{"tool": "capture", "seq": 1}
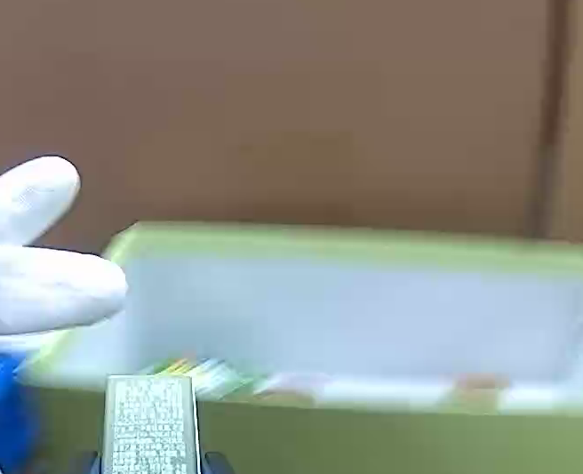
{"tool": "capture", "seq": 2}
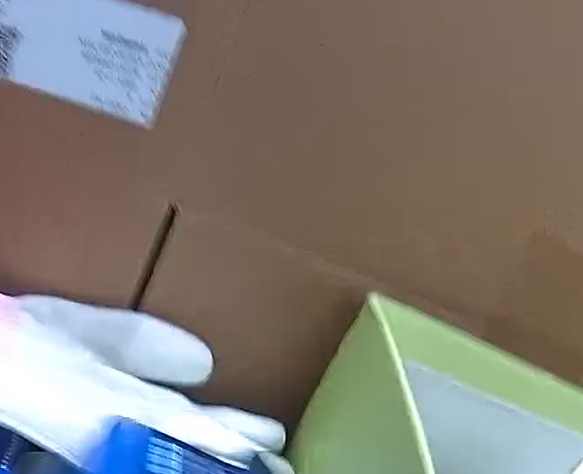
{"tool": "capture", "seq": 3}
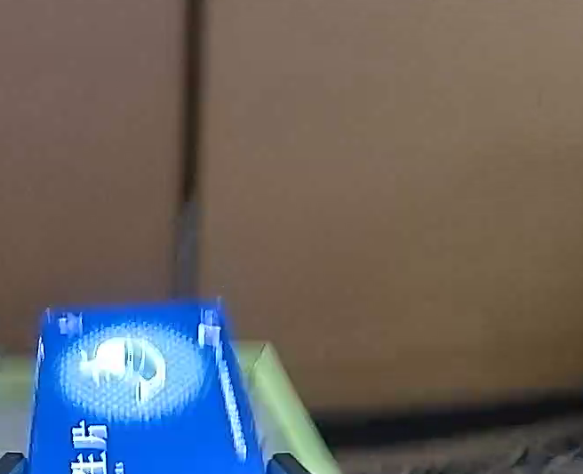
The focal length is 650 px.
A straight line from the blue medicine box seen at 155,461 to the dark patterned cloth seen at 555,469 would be 354 millimeters long.
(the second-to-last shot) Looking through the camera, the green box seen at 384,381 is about 203 millimeters away.
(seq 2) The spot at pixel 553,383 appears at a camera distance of 267 millimeters.
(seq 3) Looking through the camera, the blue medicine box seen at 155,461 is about 110 millimeters away.
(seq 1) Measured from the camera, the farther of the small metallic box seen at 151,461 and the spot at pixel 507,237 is the spot at pixel 507,237.
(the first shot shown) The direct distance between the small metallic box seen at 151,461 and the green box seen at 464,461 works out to 156 millimeters.
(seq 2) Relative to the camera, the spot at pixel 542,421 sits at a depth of 268 millimeters.
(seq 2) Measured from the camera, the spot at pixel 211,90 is 235 millimeters away.
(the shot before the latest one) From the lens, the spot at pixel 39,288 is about 251 millimeters away.
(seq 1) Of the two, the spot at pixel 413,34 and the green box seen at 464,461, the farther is the spot at pixel 413,34.
